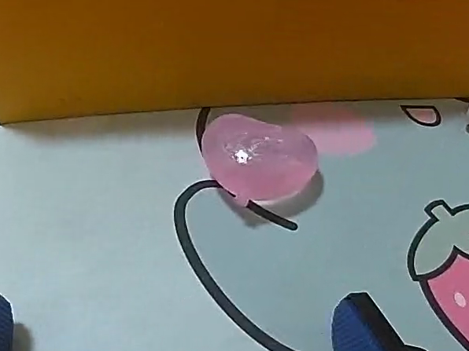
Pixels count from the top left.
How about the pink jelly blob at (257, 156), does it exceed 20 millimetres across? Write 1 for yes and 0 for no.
1
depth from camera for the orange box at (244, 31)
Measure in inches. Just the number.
6.7
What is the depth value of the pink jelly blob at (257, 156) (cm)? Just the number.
15.1
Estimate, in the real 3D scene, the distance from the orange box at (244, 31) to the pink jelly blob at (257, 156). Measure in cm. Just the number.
5.0
